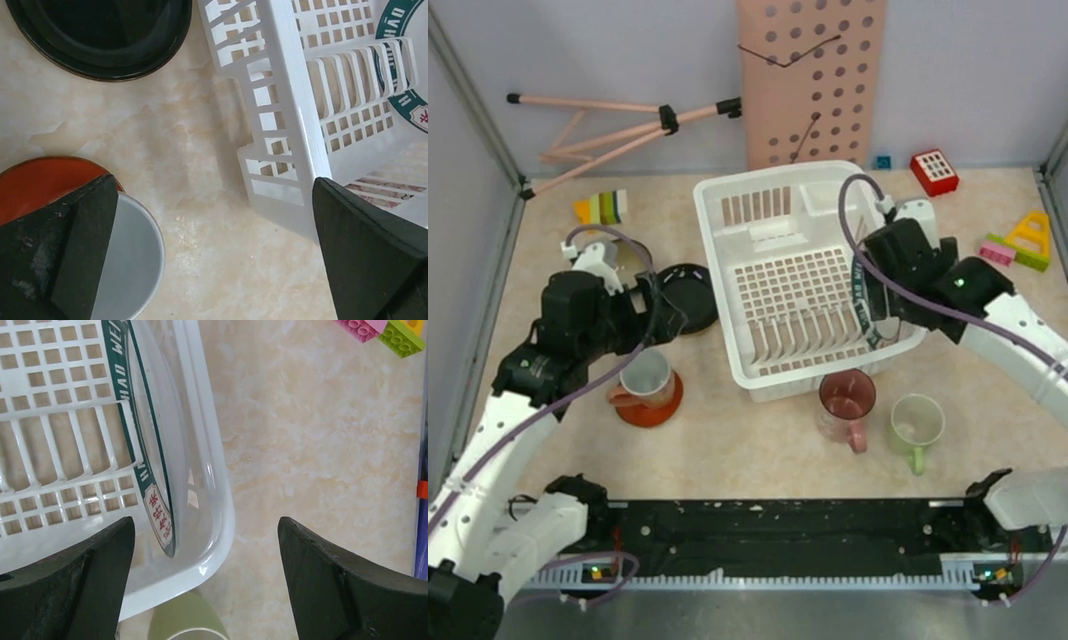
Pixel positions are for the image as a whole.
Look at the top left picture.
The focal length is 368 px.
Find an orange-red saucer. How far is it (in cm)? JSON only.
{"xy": [24, 186], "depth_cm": 26.8}
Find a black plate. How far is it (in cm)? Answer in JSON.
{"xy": [96, 0], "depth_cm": 29.5}
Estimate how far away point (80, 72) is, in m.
0.283
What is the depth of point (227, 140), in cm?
36.6
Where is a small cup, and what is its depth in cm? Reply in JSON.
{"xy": [130, 263], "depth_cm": 22.0}
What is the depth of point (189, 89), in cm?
34.7
